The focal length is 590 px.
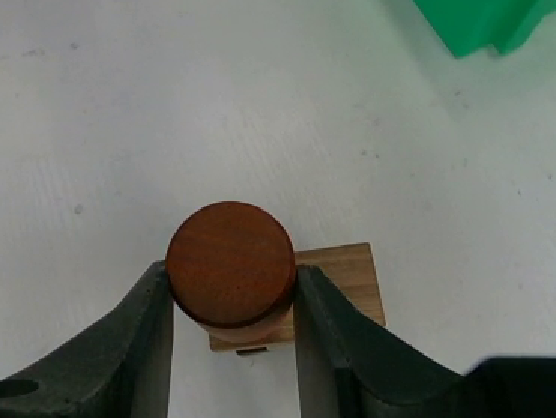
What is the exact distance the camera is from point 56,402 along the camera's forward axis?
63 mm

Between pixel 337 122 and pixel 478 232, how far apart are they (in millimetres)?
83

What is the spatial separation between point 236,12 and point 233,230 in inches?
7.88

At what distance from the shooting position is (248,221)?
0.141 metres

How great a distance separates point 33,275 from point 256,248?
0.557ft

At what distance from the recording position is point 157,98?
294 mm

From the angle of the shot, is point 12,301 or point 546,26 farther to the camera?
point 546,26

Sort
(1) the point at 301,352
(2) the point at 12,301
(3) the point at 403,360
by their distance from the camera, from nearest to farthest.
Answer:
(3) the point at 403,360 → (1) the point at 301,352 → (2) the point at 12,301

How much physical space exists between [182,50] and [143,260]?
0.111 m

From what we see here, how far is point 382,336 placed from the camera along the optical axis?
0.097 m

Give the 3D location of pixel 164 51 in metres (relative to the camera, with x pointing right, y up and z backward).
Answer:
(-0.059, 0.081, -0.301)

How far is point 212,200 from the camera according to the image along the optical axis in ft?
0.916

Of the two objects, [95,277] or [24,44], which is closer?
[95,277]

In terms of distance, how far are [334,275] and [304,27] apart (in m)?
0.147

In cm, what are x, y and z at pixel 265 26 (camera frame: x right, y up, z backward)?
(-0.7, 9.5, -30.6)

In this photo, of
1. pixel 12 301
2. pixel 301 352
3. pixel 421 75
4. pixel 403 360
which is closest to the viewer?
pixel 403 360

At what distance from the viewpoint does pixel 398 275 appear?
27.0 centimetres

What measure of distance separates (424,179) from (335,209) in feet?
0.147

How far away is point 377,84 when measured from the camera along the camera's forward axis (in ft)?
0.974

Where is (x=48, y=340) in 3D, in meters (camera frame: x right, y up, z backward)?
(-0.103, -0.059, -0.260)

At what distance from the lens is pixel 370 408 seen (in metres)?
0.064

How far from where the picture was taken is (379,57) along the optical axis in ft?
0.989

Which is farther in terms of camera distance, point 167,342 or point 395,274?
point 395,274
